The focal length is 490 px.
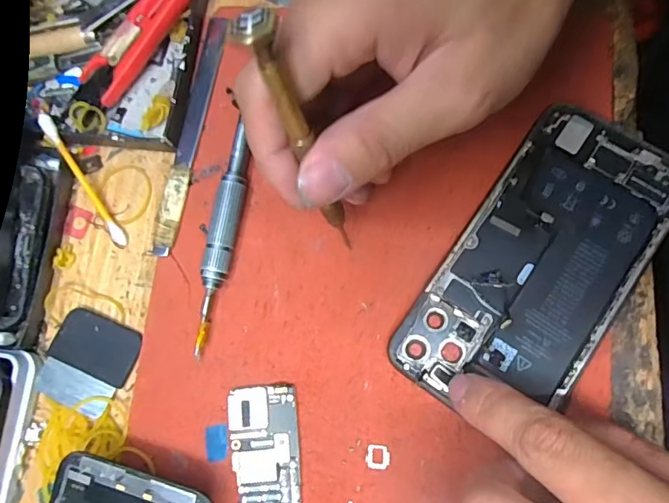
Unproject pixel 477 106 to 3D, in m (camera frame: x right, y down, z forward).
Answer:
(0.047, -0.048, 0.159)

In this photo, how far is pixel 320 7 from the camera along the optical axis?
14.3 cm

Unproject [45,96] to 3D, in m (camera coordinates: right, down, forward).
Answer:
(-0.150, -0.081, 0.252)

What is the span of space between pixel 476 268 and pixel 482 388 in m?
0.058

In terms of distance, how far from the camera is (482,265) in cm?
21.5

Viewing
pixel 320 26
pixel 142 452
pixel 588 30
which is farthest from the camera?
pixel 588 30

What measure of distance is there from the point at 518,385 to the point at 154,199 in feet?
0.621

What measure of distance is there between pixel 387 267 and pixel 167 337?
0.106m

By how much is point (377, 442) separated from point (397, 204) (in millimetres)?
105

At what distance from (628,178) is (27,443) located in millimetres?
292

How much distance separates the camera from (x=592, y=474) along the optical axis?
137 mm

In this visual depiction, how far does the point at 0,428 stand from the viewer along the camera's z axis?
20.8cm

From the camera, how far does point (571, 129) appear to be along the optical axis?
0.718ft

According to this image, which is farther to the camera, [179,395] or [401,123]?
[179,395]

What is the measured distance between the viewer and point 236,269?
0.227 m

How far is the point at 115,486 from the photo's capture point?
0.622 ft

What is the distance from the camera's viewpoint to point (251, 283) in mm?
225

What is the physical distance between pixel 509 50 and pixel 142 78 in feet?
0.610

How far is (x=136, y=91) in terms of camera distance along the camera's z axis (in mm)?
253

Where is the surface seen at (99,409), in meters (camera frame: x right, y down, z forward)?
(-0.106, 0.071, 0.219)

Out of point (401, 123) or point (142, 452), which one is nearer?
point (401, 123)

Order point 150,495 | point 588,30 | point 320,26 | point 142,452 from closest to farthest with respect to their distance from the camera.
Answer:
point 320,26
point 150,495
point 142,452
point 588,30
